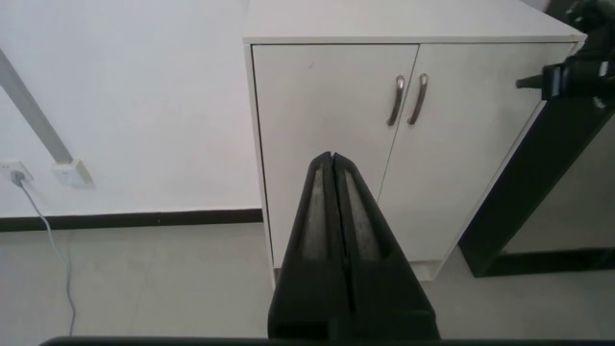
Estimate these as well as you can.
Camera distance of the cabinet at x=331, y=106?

About 51.6 cm.

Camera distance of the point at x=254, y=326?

About 93.0 cm.

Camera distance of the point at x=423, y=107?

About 54.3 cm.

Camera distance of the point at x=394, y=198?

About 71.4 cm.

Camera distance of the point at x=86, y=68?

About 72.8 cm.

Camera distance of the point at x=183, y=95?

About 79.2 cm.

